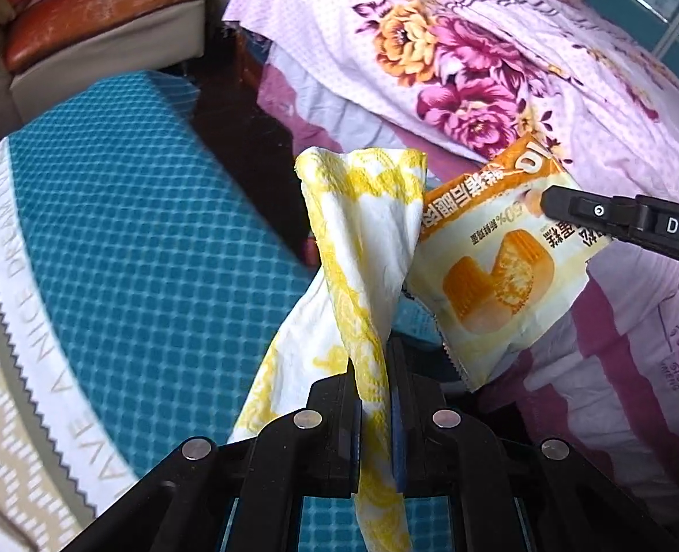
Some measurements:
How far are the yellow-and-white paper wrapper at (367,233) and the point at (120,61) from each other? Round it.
Roughly 42 in.
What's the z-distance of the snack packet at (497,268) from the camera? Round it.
About 7 in from the camera.
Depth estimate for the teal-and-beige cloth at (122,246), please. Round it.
9 in or so.
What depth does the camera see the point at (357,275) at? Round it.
The point at (357,275) sits about 4 in away.
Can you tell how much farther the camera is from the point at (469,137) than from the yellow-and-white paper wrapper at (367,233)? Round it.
That's about 9 in.
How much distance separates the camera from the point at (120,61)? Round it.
That's 29 in.
